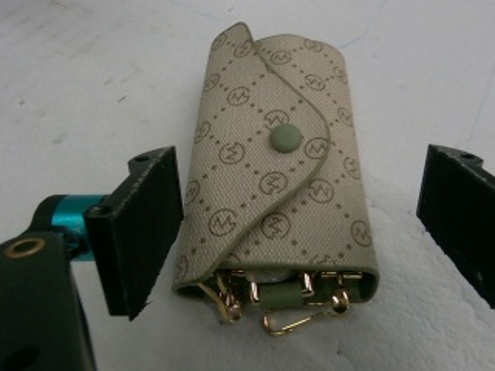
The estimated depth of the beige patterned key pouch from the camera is 3.8 inches.
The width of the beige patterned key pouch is 2.2 inches.
